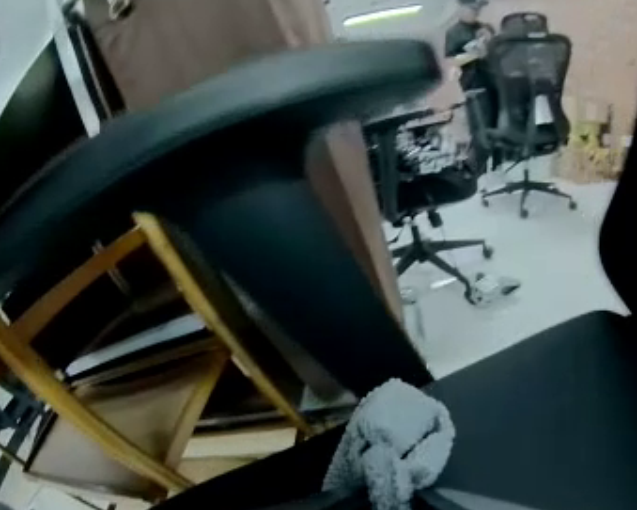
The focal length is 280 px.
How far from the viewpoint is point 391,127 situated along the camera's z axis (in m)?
0.826

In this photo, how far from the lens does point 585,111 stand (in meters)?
1.726

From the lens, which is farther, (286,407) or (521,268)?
(521,268)

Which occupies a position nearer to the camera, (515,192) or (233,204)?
(233,204)

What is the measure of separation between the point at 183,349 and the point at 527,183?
2.206 metres

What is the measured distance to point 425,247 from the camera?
119.5 centimetres

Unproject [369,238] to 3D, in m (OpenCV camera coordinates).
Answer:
(0.081, -0.029, 0.470)

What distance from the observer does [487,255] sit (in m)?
1.318

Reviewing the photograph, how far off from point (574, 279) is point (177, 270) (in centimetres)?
145.0

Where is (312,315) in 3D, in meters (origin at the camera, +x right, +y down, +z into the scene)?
(-0.004, 0.031, 0.150)

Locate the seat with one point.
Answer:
[605, 407]

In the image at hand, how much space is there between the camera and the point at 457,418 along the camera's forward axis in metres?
0.123

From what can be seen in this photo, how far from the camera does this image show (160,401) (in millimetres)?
399

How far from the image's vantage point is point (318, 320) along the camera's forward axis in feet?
0.496

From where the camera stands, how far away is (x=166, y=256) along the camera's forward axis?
0.391m

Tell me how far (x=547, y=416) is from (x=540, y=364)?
0.039 metres

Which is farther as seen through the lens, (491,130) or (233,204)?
(491,130)

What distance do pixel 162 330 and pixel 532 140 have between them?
198.0cm

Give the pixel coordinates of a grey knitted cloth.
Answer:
[386, 473]
